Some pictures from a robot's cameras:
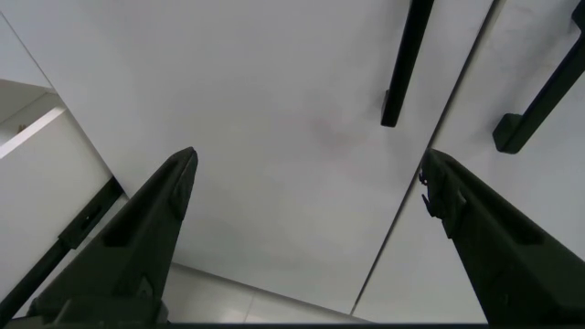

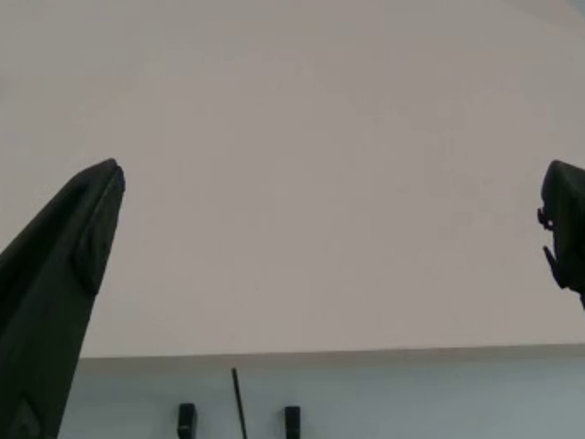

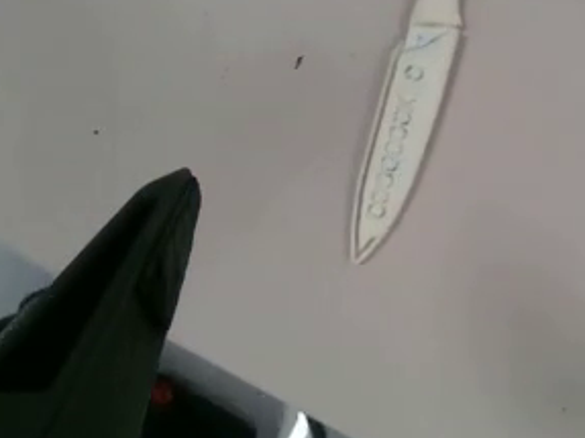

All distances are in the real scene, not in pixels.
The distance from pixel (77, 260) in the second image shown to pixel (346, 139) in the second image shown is 38.4 centimetres.
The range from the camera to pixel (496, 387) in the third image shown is 24.6 centimetres.
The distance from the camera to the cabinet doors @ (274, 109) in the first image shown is 26.1 centimetres.
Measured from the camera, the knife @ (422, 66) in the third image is 26.1 centimetres away.
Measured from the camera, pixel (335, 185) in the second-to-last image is 42.4 centimetres away.
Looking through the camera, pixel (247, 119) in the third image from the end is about 27.7 centimetres away.
